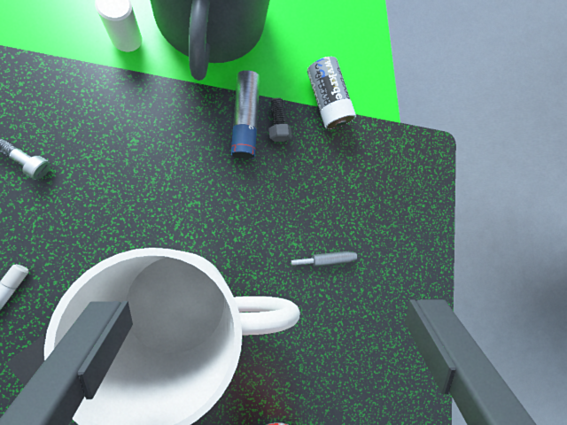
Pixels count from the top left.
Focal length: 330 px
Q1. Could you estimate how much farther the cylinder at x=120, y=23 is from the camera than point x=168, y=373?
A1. about 3.3 centimetres

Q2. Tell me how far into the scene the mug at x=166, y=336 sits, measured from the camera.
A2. about 23.1 centimetres

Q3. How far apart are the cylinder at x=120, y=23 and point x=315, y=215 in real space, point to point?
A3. about 19.4 centimetres

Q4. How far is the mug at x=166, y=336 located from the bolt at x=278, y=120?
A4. about 17.8 centimetres

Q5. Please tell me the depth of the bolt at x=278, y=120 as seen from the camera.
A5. about 26.1 centimetres

